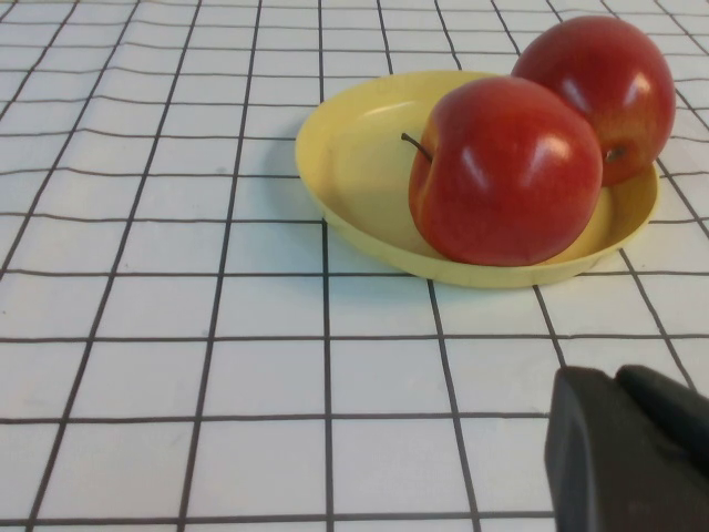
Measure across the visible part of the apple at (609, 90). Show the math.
Actual size ≈ 7.8 cm
Edge pixels: (555, 25), (660, 151)
Apparent size = √((660 - 555)² + (151 - 25)²) = 164 px
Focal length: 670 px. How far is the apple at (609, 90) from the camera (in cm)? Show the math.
Distance = focal length × actual size / apparent size = 670 × 7.8 / 164 = 31.9 cm
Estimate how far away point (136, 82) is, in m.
0.436
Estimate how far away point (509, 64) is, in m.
0.469
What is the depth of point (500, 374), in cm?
26.5
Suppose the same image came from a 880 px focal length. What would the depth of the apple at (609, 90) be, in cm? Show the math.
Distance = focal length × actual size / apparent size = 880 × 7.8 / 164 = 41.9 cm
